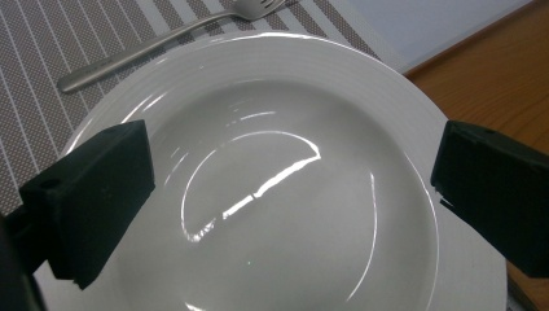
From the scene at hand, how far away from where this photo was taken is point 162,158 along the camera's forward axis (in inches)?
6.04

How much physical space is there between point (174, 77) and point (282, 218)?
0.098m

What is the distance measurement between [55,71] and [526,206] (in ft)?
0.798

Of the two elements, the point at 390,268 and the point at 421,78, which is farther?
the point at 421,78

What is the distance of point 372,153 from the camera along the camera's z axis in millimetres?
167

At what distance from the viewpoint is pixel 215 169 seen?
0.536 ft

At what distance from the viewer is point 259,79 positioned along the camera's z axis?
0.534ft

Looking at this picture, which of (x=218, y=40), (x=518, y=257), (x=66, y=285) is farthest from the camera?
(x=218, y=40)

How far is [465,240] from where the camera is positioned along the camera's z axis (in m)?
0.136

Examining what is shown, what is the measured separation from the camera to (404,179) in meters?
0.155

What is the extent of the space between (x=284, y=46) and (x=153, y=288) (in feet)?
0.481

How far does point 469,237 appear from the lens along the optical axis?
0.446 feet

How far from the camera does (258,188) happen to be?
16.3 cm

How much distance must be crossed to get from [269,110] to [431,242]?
0.113 m

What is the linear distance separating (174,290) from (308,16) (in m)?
0.209

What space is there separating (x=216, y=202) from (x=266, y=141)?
47 mm

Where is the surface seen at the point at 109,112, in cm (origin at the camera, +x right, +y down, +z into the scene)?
(-8.3, -2.2, 14.1)

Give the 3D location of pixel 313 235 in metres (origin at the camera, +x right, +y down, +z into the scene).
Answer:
(0.023, 0.044, 0.155)

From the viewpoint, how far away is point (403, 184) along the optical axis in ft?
0.509

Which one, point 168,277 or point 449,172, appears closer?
point 449,172

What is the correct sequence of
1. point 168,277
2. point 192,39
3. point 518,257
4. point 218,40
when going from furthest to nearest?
point 192,39 → point 218,40 → point 168,277 → point 518,257

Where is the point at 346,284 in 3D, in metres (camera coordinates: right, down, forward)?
(0.039, 0.068, 0.147)

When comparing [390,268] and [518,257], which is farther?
[390,268]
